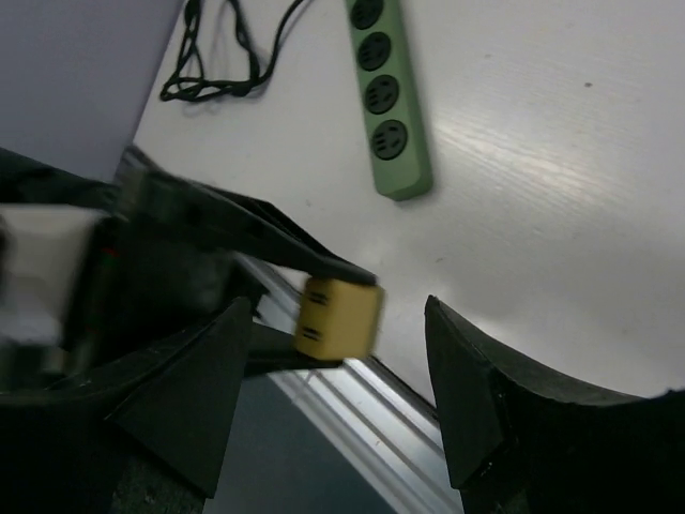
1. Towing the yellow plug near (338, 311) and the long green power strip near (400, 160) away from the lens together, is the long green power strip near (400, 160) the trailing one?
no
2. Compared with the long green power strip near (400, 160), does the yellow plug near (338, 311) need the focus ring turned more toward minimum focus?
yes
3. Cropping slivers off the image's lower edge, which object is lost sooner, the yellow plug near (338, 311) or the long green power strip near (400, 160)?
the yellow plug
